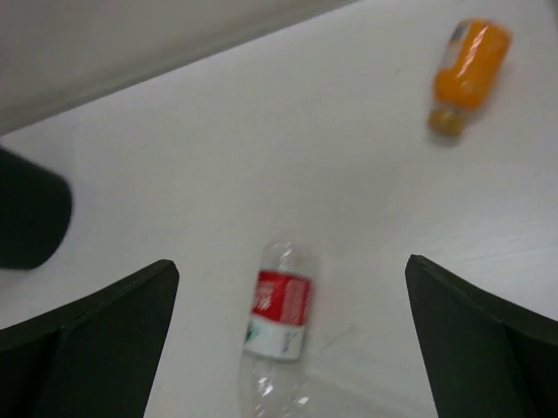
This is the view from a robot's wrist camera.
Input: To drag the red-label bottle near (277, 315) away from the orange bottle near (468, 68), should I pull it leftward in the picture?
Output: yes
Input: Viewed from the camera, which direction does the orange bottle near (468, 68) move if it trades places with the red-label bottle near (277, 315): left or right?
Output: left
